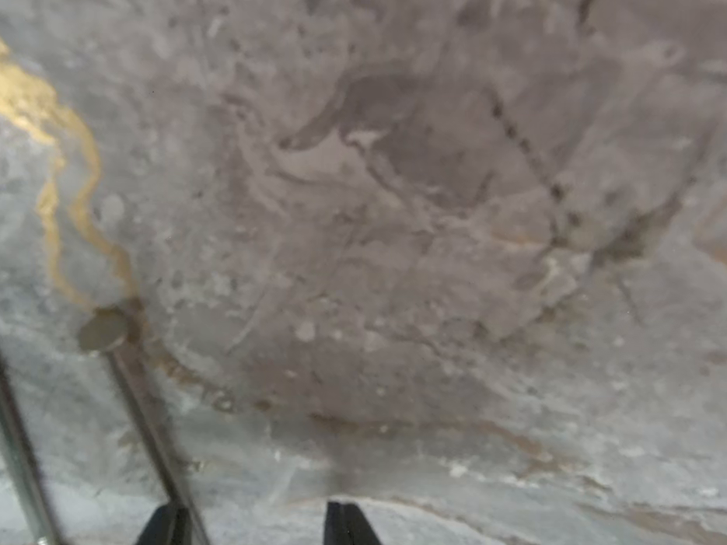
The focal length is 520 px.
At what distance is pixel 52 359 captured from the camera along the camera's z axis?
74mm

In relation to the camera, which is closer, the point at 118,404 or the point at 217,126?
the point at 217,126

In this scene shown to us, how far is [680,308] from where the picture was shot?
91 mm

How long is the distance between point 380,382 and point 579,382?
3.4 centimetres

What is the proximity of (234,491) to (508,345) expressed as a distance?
57 mm

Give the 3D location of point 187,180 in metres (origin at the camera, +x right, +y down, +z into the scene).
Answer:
(-0.022, -0.011, 0.061)

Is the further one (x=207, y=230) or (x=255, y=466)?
(x=255, y=466)

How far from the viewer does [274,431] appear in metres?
0.092

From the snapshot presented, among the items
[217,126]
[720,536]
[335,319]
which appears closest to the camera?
[217,126]

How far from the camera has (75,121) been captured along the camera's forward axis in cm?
5.4

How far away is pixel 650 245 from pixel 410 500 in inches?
2.50

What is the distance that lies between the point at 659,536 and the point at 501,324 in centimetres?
8.2

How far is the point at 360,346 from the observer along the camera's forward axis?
0.084 m

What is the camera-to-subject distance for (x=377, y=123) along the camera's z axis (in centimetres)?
6.2

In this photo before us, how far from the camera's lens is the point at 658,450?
0.377 feet

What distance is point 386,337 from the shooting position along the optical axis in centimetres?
8.3

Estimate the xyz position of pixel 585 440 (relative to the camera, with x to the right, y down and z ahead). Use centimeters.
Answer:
(4.0, 2.9, 10.9)

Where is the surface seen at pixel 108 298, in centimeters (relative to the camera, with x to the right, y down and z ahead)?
(-3.6, 0.3, 6.9)

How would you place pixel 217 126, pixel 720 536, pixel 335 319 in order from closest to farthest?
pixel 217 126 < pixel 335 319 < pixel 720 536

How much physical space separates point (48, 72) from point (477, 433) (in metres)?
0.088

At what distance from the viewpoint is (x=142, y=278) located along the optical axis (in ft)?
0.224

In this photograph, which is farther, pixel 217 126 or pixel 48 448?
pixel 48 448

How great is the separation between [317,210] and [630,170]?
4.1cm
